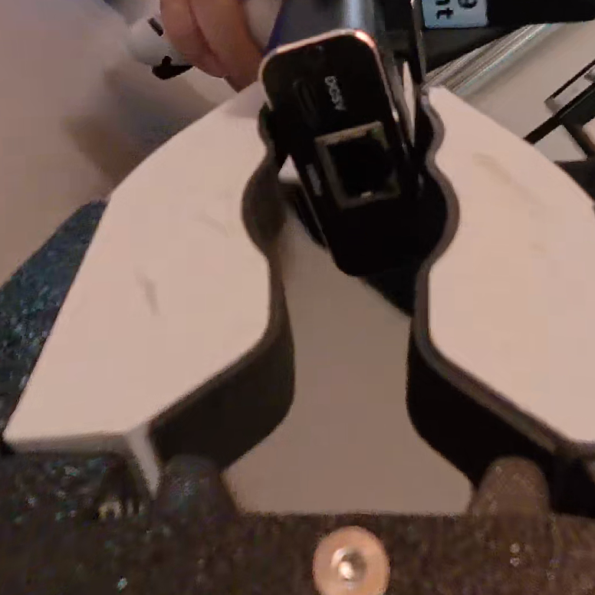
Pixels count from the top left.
camera-to-pixel (207, 261) distance = 8.5 cm.
camera-to-pixel (0, 212) distance = 18.5 cm.
estimated 3D distance, pixel (197, 366) to pixel (207, 261) = 1.6 cm.
camera range to pixel (267, 422) = 8.0 cm.
